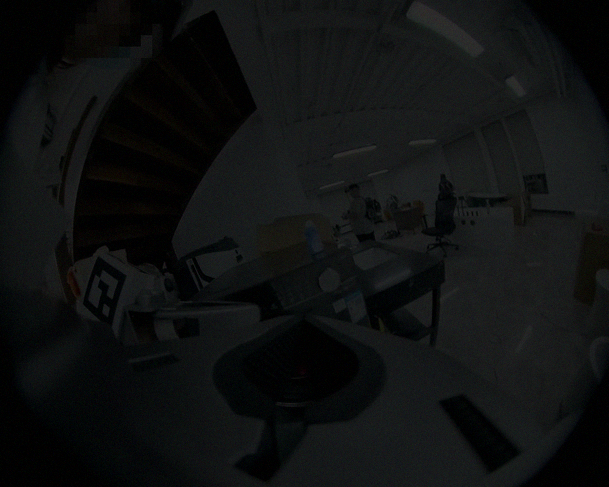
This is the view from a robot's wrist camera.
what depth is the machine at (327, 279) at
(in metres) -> 0.39
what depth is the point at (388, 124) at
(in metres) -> 2.36
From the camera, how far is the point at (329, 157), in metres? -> 3.54
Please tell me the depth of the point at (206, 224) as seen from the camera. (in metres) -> 1.42
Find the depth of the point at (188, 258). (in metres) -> 1.02
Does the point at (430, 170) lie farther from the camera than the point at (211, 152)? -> yes
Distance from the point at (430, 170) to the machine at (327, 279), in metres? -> 5.94
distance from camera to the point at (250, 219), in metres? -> 1.47
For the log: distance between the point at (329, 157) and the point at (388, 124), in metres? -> 1.70
